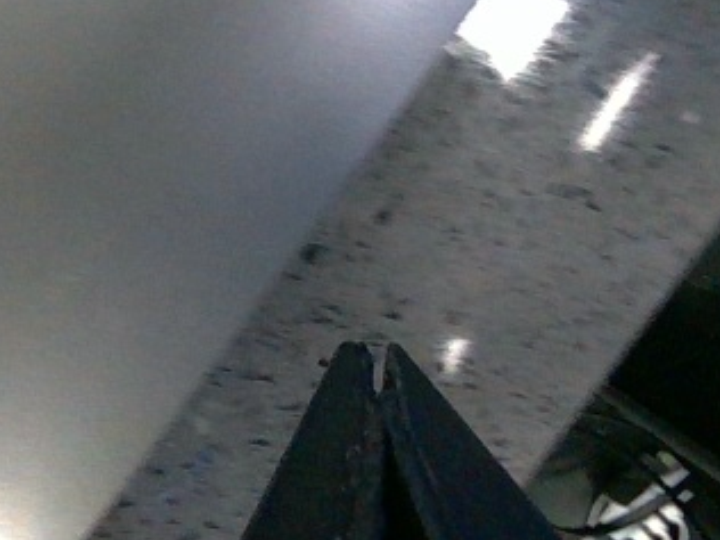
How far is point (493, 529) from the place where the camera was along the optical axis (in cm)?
7.3

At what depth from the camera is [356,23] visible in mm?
161

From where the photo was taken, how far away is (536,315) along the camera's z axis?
19.0 cm

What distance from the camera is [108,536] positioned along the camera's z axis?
0.567ft

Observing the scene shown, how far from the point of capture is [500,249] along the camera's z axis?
186 millimetres

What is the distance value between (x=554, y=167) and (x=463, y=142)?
0.067ft

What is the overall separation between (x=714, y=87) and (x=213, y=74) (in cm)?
10.4

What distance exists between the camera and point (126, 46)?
0.15m

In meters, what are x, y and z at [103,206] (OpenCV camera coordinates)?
(-0.045, -0.011, 0.156)

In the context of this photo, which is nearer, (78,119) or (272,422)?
(78,119)

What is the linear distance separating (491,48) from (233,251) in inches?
2.50

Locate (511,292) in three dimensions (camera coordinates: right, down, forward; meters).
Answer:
(0.030, 0.004, 0.188)

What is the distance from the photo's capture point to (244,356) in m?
0.17

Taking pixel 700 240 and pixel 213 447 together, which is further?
pixel 700 240

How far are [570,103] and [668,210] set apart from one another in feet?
0.10

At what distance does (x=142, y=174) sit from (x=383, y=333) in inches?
2.27

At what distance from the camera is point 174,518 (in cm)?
17.6

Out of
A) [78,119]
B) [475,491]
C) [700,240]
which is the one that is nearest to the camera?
[475,491]

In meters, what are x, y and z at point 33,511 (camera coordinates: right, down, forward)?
(-0.059, 0.044, 0.163)

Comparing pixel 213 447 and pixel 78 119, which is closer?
pixel 78 119

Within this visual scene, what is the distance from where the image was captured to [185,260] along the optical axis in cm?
16.1

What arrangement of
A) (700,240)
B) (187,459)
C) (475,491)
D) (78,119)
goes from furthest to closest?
(700,240)
(187,459)
(78,119)
(475,491)

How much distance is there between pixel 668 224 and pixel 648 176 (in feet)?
0.04
